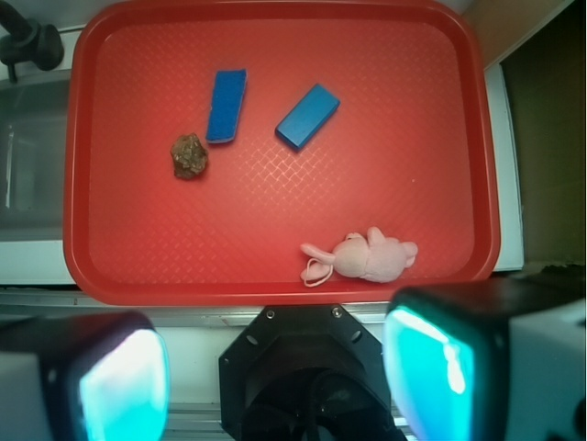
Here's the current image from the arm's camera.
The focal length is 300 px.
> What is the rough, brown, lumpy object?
A rock
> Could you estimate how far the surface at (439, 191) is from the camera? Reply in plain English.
Around 29.3 cm.
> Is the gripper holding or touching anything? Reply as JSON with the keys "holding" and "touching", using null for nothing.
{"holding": null, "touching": null}
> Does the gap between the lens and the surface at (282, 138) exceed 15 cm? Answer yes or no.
yes
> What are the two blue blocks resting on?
A red tray
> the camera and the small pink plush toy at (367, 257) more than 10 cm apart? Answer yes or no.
yes
